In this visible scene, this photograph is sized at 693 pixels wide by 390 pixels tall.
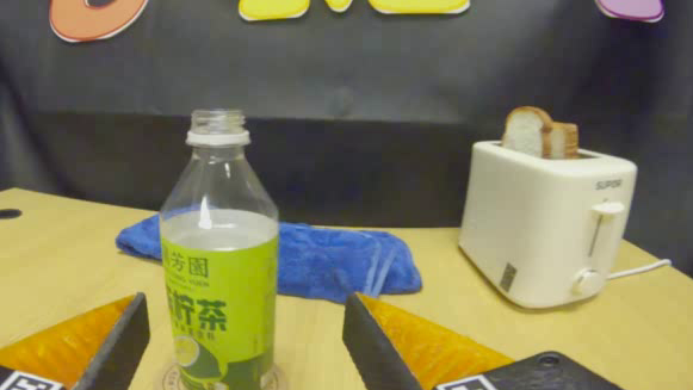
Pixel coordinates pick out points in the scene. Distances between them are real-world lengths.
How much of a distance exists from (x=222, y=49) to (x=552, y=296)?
0.559 m

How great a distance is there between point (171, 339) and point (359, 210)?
0.352 metres

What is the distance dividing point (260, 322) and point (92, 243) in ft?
1.118

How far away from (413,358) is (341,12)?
0.493m

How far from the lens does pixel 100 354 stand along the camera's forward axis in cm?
8.6

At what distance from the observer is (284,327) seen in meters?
0.290

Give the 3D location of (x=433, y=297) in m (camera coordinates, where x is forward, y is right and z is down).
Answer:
(0.353, 0.087, 0.112)

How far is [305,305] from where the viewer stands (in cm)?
32.6

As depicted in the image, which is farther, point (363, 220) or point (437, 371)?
point (363, 220)

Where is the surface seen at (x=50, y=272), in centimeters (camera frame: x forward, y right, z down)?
(30.7, -29.5, 10.9)

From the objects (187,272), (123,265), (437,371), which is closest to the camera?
(437,371)

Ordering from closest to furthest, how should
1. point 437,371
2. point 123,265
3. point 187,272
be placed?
1. point 437,371
2. point 187,272
3. point 123,265

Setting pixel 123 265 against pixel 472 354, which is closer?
pixel 472 354

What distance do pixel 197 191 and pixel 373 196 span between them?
39.4 cm

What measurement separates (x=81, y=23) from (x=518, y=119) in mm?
795

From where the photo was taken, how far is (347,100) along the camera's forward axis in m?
0.494

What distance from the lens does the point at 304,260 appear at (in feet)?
1.179

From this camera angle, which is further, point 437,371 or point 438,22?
point 438,22

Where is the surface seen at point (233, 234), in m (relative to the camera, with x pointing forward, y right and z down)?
(0.158, -0.047, 0.020)

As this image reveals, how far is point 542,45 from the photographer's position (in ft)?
1.361

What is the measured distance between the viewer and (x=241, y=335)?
0.561 feet

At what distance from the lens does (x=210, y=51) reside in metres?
0.518

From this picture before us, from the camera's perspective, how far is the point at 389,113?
0.486 metres
